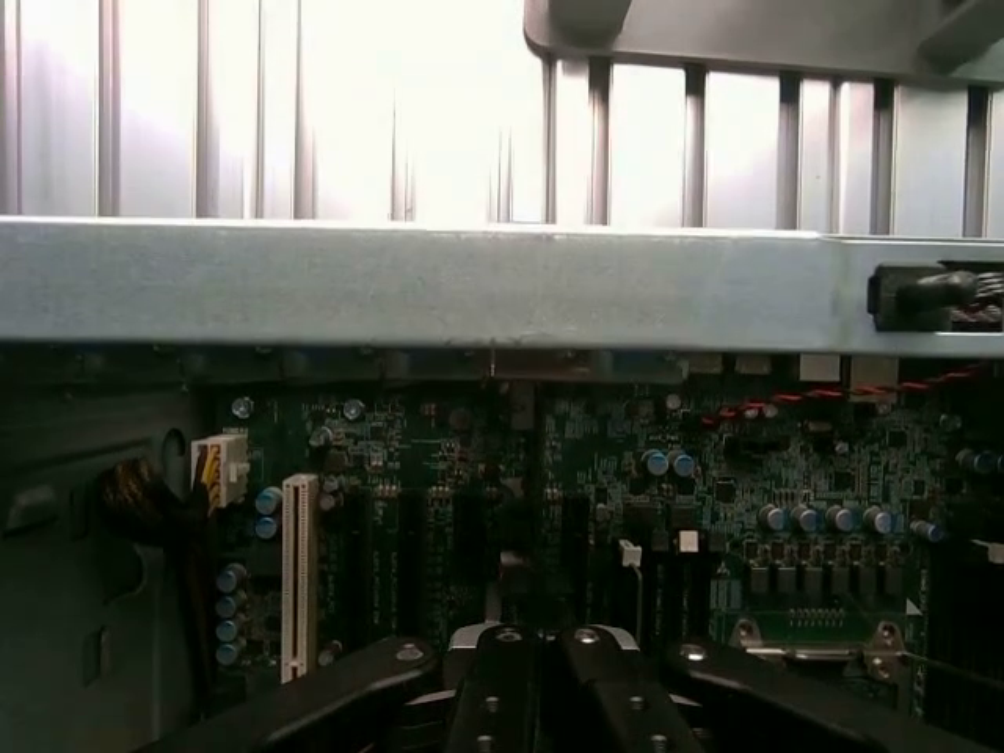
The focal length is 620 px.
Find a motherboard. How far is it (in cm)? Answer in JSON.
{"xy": [750, 505], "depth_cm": 23.6}
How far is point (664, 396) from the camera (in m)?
0.234
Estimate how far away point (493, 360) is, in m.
0.124
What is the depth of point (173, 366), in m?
0.124
